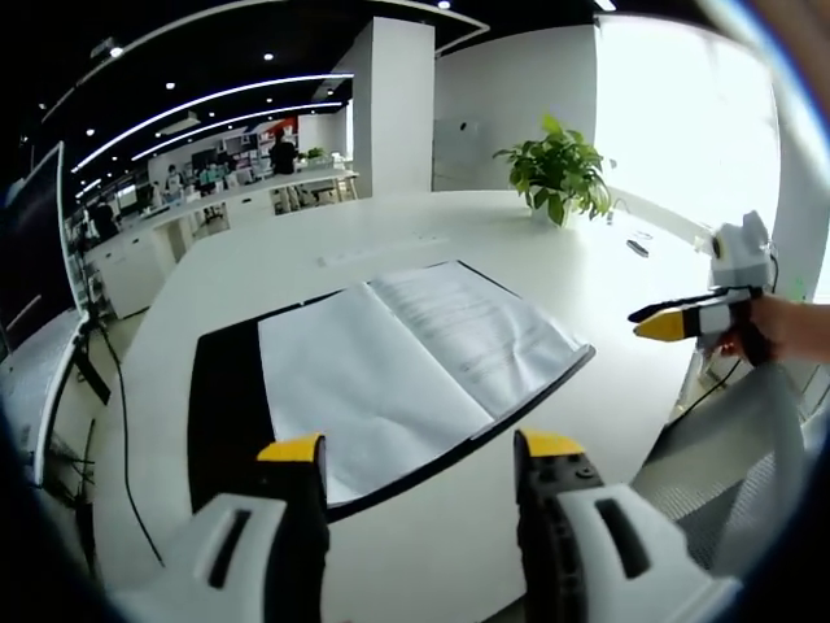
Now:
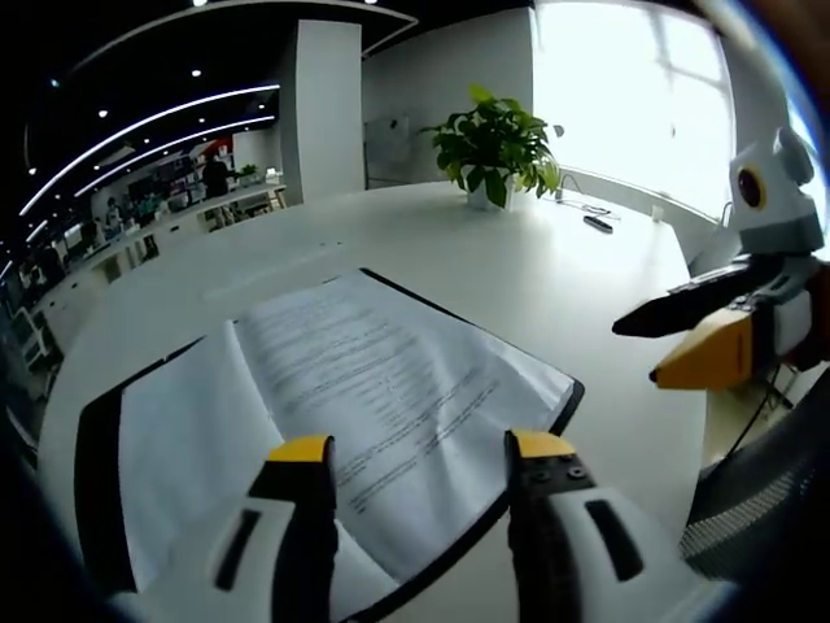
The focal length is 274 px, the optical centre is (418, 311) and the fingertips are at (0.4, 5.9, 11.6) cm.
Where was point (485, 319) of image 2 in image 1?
[540, 302]
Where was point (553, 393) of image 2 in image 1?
[575, 344]
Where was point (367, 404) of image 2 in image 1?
[475, 336]
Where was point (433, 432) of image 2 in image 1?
[512, 354]
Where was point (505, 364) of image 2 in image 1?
[550, 326]
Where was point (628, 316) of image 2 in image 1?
[637, 312]
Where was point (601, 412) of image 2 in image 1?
[606, 365]
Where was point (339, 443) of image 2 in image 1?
[460, 352]
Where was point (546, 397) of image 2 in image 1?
[572, 345]
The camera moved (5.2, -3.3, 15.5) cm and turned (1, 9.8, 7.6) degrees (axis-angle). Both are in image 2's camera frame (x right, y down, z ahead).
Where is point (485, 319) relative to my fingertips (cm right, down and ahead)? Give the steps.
In image 1: (540, 302)
Lens distortion: too large to triangulate
Depth by eye ≈ 28.1 cm
Right of the camera ≈ 7.1 cm
Down from the camera ≈ 0.9 cm
Offset = (right, down, depth) - fingertips = (7.1, 0.9, 28.1) - (0.4, 5.9, 11.6) = (6.7, -5.0, 16.5) cm
Is that point where the fingertips would close? no
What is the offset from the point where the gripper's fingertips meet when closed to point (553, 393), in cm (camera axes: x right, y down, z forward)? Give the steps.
In image 1: (575, 344)
Lens distortion: too large to triangulate
Depth by eye ≈ 17.2 cm
Right of the camera ≈ 9.6 cm
Down from the camera ≈ 5.9 cm
Offset = (right, down, depth) - fingertips = (9.6, 5.9, 17.2) - (0.4, 5.9, 11.6) = (9.2, 0.0, 5.6) cm
Is that point where the fingertips would close? no
